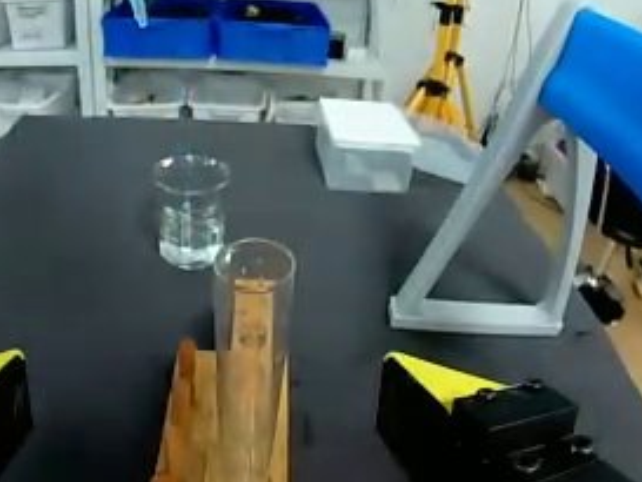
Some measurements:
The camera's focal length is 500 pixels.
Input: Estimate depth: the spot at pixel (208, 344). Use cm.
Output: about 36.1 centimetres
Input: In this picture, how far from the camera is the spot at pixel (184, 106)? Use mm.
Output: about 1881 millimetres
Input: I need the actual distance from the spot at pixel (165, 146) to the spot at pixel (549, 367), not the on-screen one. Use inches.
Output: about 20.4 inches
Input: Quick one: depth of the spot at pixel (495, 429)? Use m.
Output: about 0.079 metres
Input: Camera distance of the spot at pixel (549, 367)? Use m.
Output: about 0.382 metres
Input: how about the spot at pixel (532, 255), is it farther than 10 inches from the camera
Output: yes
